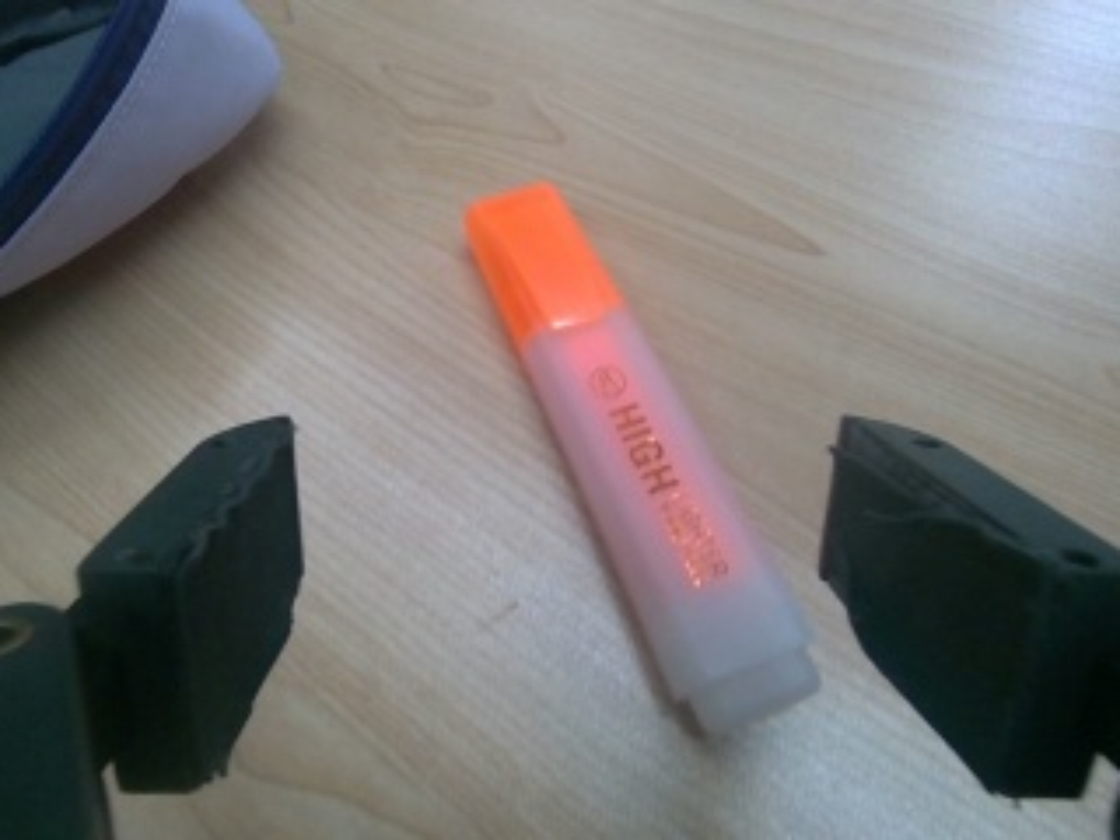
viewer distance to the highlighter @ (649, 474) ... 13.8 centimeters
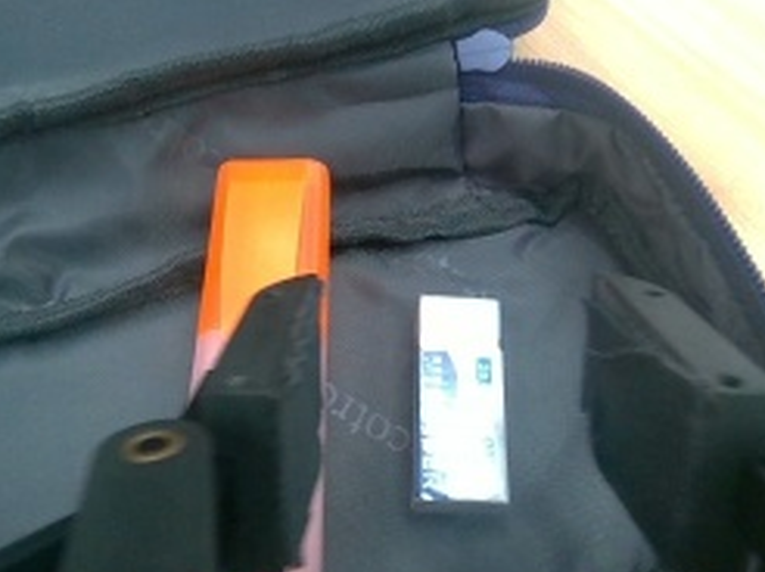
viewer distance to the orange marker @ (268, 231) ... 13.2 centimeters
